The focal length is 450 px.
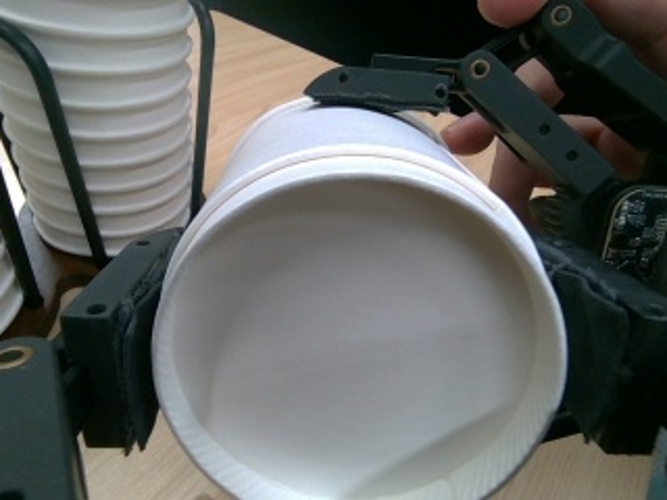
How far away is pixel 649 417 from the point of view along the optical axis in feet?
0.247

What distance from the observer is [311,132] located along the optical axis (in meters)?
0.081

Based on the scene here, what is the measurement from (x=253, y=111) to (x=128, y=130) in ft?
0.744

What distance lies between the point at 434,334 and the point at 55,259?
220mm

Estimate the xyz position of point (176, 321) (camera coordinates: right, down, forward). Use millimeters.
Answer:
(-26, 12, 74)

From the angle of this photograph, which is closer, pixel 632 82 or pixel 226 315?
pixel 226 315

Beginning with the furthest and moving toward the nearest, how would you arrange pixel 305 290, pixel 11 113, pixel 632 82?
pixel 11 113 → pixel 632 82 → pixel 305 290

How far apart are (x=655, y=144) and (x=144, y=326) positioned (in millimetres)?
136

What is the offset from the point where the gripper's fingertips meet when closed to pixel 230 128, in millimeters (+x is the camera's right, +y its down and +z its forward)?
(-89, -111, 264)

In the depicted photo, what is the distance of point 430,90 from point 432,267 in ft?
0.222

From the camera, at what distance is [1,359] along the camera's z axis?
6.4 centimetres

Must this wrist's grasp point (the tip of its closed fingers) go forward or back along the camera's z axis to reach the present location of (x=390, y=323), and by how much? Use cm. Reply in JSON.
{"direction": "back", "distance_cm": 3.8}

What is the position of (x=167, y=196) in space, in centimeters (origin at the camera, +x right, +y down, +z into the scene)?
(-8.7, -2.8, 23.1)

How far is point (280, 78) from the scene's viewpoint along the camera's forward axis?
46.9 cm

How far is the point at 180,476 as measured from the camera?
0.174 m

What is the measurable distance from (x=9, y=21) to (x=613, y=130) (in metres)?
0.203

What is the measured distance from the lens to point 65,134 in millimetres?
176

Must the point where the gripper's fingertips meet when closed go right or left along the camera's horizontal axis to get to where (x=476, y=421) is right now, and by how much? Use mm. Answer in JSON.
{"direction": "right", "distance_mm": 24}

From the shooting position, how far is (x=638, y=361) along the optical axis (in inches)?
2.80

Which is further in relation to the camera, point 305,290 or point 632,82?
point 632,82

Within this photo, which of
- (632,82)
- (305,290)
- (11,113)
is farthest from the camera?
(11,113)

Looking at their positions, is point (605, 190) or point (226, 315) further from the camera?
point (605, 190)

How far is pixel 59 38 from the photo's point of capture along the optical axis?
158 millimetres

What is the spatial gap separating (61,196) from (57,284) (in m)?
0.045

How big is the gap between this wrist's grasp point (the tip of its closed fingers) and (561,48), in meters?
0.080

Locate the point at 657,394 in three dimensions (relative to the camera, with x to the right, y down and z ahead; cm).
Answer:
(5.0, 2.3, 7.4)

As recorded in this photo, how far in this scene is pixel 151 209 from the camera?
0.227 meters
